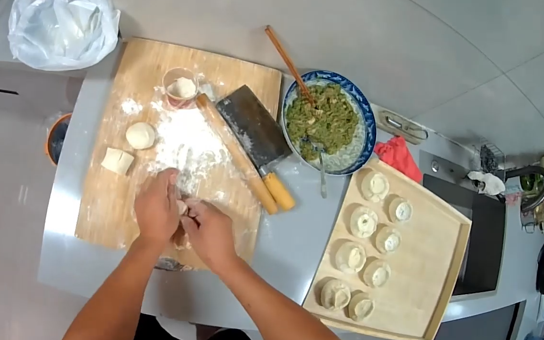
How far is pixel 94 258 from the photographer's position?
503 mm

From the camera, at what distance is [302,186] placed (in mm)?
655

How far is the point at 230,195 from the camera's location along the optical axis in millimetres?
578

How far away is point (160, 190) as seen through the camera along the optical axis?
18.78 inches

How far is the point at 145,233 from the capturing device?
0.45 metres

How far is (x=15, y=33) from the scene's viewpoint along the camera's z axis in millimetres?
413

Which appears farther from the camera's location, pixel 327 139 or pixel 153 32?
pixel 327 139

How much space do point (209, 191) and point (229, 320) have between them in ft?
0.97

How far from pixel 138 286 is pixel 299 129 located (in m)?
0.45

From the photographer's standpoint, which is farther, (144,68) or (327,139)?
(327,139)

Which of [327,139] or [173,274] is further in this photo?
[327,139]

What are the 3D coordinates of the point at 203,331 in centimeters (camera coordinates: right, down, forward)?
(-22.7, 60.1, 95.3)

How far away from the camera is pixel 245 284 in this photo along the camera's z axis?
1.451 feet

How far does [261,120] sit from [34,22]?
57.3 cm

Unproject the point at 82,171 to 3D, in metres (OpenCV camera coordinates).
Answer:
(-0.382, 0.003, 0.507)

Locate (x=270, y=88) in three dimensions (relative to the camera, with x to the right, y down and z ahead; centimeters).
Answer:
(0.0, -18.2, 64.4)

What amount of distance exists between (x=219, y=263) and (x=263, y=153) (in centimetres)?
24.8

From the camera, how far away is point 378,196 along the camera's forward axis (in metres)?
0.67

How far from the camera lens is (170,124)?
0.56m

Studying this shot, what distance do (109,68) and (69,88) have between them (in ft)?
1.93

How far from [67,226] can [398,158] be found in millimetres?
797
